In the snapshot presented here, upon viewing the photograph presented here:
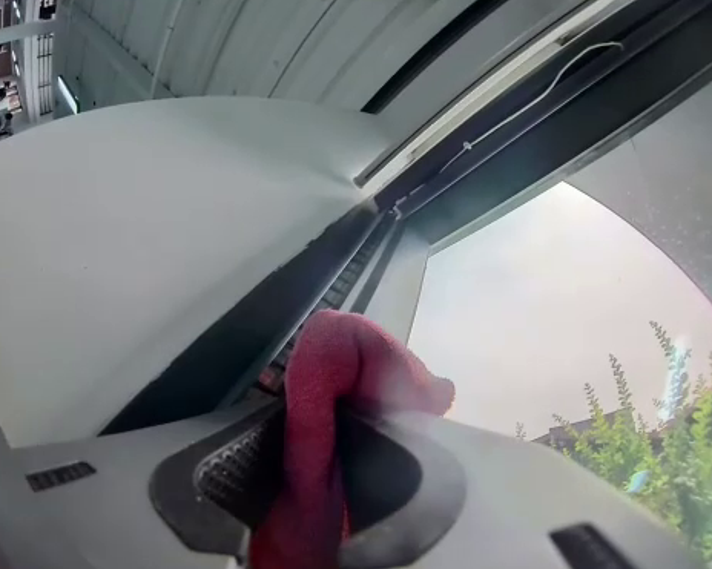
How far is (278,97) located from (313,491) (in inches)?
67.67

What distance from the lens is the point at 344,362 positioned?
0.095m

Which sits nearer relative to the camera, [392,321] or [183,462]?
[183,462]

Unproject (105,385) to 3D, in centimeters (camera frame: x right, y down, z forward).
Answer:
(-12.9, 5.4, 7.2)

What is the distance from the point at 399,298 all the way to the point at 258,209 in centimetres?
15.8

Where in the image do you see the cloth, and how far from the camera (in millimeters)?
(346, 356), 96 millimeters

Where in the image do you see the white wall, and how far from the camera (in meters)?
(123, 241), 0.104 meters

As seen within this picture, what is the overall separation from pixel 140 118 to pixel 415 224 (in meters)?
0.338

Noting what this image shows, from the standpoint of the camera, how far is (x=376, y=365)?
0.096 m

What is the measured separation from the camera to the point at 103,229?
95 millimetres

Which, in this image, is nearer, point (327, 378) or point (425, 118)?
point (327, 378)

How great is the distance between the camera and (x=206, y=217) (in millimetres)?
158

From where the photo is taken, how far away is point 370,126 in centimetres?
66.8

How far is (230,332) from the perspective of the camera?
5.46 inches

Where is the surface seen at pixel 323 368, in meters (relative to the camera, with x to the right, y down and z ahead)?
(-0.013, 0.035, 0.093)

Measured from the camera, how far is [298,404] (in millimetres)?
88

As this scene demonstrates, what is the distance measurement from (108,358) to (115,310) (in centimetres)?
2.8

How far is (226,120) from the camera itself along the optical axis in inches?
8.55
